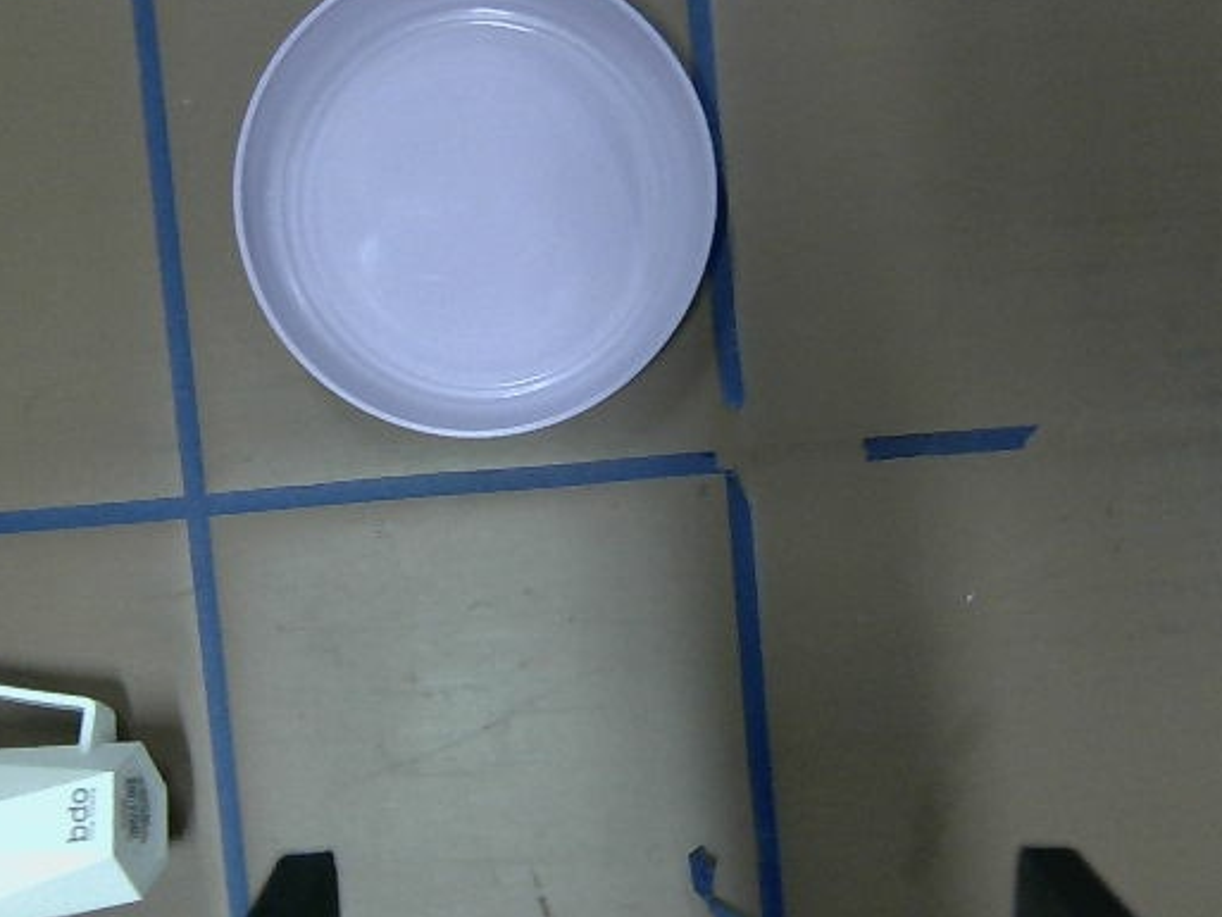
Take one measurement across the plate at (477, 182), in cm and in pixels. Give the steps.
True size ≈ 20.2 cm
Edges: (234, 194), (715, 194)
Size in pixels = 715 - 234 = 481 px
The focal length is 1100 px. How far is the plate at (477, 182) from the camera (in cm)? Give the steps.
Distance = focal length * true size / size in pixels = 1100 * 20.2 / 481 = 46.2 cm
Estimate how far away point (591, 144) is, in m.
0.473
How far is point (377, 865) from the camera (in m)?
0.499
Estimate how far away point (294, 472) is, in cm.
48.9
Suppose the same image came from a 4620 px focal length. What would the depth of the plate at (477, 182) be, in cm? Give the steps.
Distance = focal length * true size / size in pixels = 4620 * 20.2 / 481 = 194.0 cm
